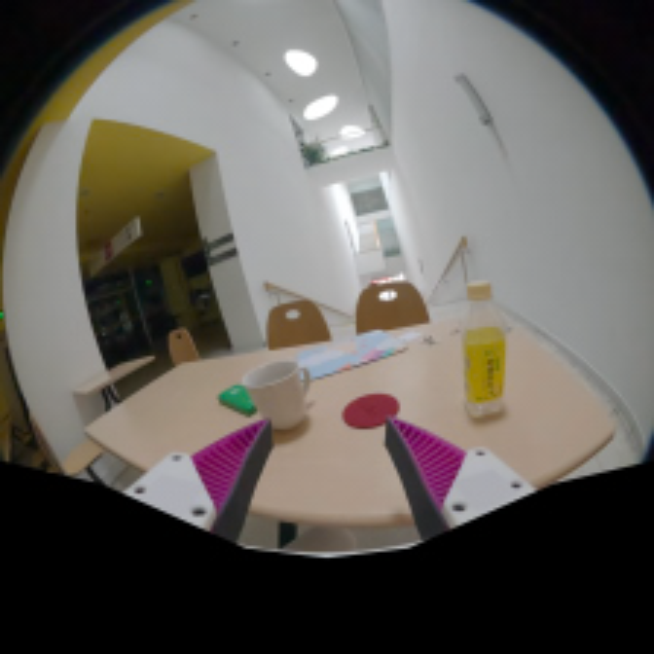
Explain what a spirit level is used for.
A spirit level is used to check whether a surface is perfectly horizontal or vertical.

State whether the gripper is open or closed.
The gripper is open.

What is the direct line distance between the red round coaster seen at (372, 413) and the round light-wood table seen at (433, 413) in millimetres?
The distance is about 94 mm.

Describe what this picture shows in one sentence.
A gripper with pink ribbed fingers faces a light wooden table holding a white mug, a red disc, a green item and a bottle with a yellow label, in a bright, high-ceilinged room.

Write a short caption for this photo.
Gripper facing a mug, coaster and bottle

Need the camera-distance difference: pixel (255, 275) minus the flat light-blue sheet seen at (351, 363). Measure in millimetres.
Looks like 3369 mm.

